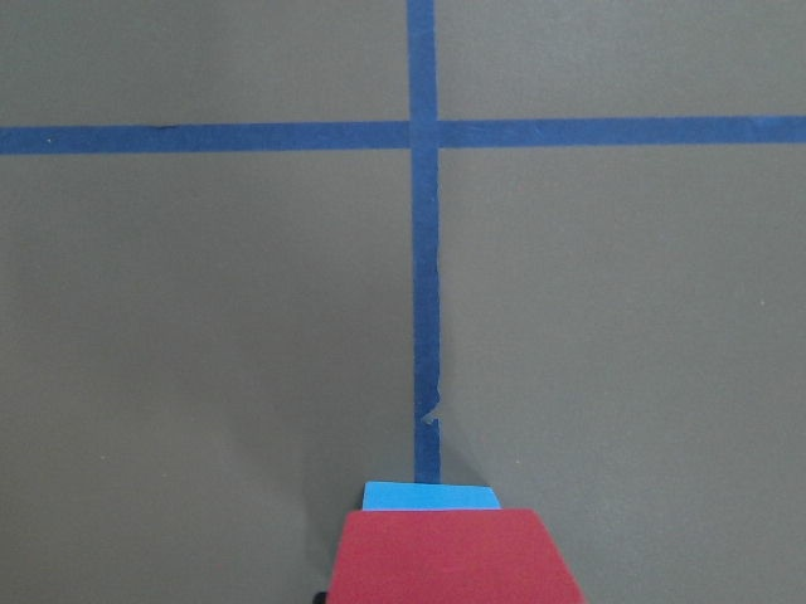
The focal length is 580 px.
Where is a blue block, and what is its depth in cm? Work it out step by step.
Pixel: (428, 497)
Edge pixels: (363, 495), (496, 495)
Size in pixels = 496 - 363 = 133 px
Actual size ~ 4.9 cm
Depth = focal length * actual size / size in pixels = 580 * 4.9 / 133 = 21.4 cm
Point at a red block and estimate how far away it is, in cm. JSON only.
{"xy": [456, 556], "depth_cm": 13.7}
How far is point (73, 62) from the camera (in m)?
0.211
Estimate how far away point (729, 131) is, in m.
0.214
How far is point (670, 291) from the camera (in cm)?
21.7
